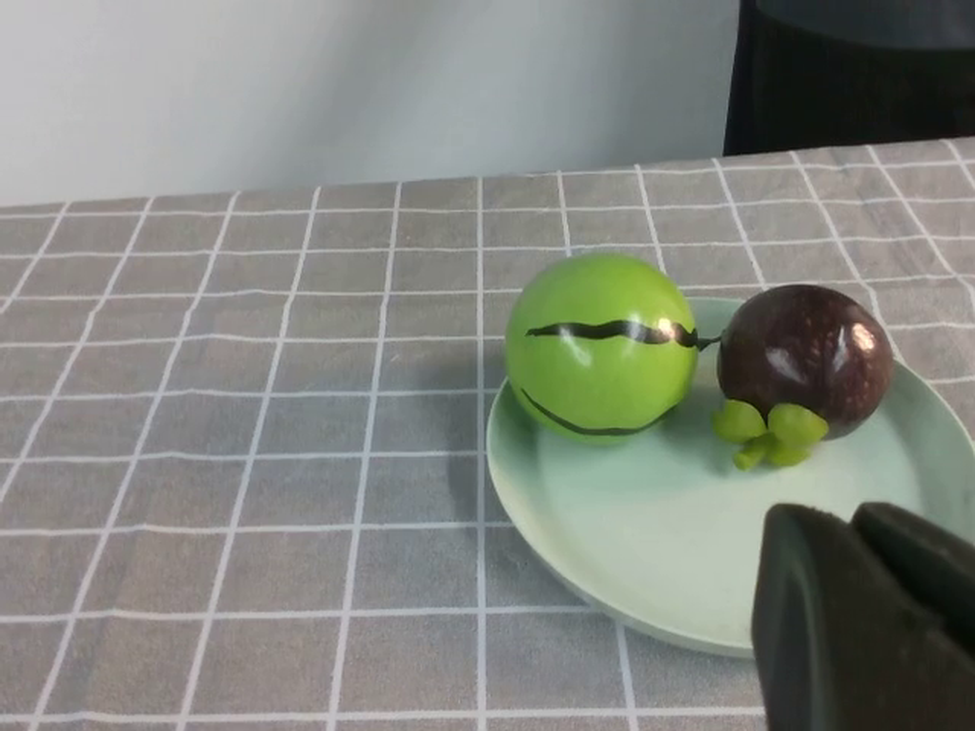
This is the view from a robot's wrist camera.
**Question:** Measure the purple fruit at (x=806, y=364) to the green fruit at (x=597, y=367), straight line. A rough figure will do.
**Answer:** That's roughly 0.08 m.

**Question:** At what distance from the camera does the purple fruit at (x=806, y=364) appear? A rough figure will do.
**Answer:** I'd estimate 0.36 m.

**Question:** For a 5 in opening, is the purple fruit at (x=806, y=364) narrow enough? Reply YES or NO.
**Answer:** YES

